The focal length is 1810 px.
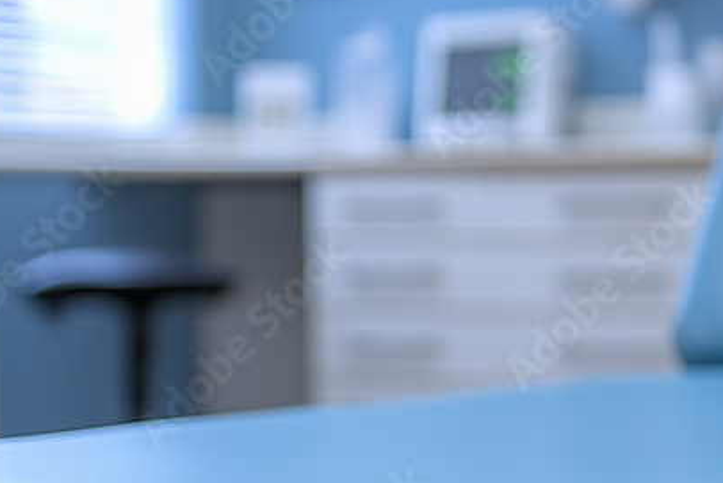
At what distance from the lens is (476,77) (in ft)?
14.2

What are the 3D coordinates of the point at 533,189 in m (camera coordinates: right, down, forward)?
(0.33, -0.10, 3.53)

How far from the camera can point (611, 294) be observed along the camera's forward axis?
135 inches

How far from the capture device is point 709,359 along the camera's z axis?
1757 millimetres

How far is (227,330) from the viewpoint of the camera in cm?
460

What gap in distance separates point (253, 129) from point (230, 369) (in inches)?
24.2

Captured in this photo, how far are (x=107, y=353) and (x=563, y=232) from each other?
1438mm

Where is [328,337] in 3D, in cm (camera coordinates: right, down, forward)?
(-7, 20, 379)

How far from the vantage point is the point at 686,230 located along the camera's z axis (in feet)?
11.0

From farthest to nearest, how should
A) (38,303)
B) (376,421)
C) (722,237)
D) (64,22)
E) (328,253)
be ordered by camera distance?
(64,22) → (328,253) → (38,303) → (722,237) → (376,421)

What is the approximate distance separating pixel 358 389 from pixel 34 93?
1187 millimetres

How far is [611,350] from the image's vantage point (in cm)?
344

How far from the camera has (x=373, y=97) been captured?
4405 mm

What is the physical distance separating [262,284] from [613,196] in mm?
1316

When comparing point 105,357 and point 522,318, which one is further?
point 105,357

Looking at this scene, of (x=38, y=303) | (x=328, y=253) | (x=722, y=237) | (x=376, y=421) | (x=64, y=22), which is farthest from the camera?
(x=64, y=22)

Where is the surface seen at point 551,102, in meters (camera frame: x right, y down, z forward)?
(0.44, -0.32, 4.18)

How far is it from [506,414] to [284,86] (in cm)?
334

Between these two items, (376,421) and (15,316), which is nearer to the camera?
(376,421)

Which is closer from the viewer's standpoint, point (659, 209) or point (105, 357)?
point (659, 209)

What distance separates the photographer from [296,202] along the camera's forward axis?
4608 mm

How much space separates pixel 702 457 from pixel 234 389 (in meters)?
3.72

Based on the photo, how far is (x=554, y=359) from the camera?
11.5ft
